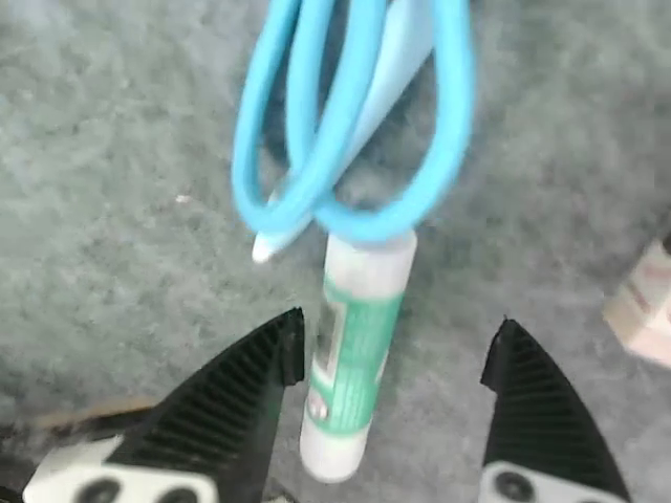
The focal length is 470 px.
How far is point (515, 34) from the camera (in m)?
0.095
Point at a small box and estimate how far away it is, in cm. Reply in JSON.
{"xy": [636, 313], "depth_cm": 11.7}
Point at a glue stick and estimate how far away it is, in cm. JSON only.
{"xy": [364, 275], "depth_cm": 10.7}
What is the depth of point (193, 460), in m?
0.081
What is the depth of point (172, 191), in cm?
11.8
